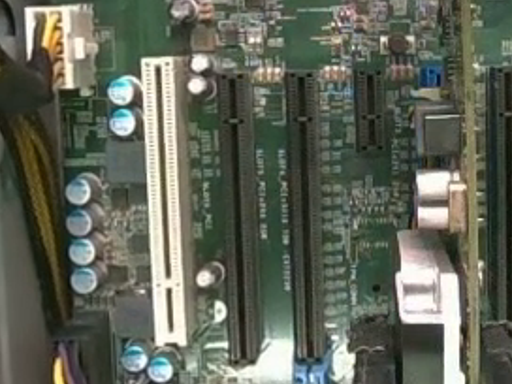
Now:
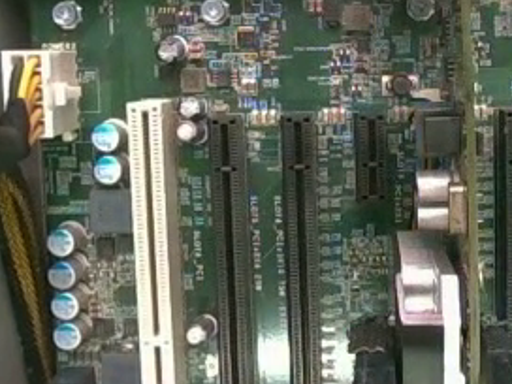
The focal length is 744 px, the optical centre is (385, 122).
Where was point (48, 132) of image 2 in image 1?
[68, 83]
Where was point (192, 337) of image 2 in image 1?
[202, 281]
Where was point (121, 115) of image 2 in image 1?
[135, 71]
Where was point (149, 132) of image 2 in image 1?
[162, 86]
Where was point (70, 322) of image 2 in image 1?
[87, 267]
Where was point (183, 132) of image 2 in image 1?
[194, 87]
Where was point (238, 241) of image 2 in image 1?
[244, 191]
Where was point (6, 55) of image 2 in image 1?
[29, 11]
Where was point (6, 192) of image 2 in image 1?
[28, 141]
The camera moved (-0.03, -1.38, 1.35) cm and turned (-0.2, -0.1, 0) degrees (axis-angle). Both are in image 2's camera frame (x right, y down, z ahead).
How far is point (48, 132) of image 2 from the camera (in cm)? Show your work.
Match in image 1: (68, 83)
Lens distortion: small
Corrected for the turn = (68, 83) rotated by (0.2, 0.1, 0) degrees = (69, 80)
Disparity in y = 80 - 132 = -52 px
Pixels from centre = 80 - 122 = -42 px
Depth = (focal length · move down - pixels from centre · move ahead) / disparity = (744 · (-1.38) - (-42) · 1.35) / (-52) = (-1026.72 - (-56.7)) / (-52) = -970.02 / (-52) = 18.7 cm
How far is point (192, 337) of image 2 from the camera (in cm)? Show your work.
Match in image 1: (202, 281)
Lens distortion: small
Corrected for the turn = (202, 281) rotated by (0.2, 0.1, 0) degrees = (204, 278)
Disparity in y = 278 - 337 = -59 px
Pixels from centre = 278 - 122 = 156 px
Depth = (focal length · move down - pixels from centre · move ahead) / disparity = (744 · (-1.38) - 156 · 1.35) / (-59) = (-1026.72 - 210.6) / (-59) = -1237.32 / (-59) = 21.0 cm
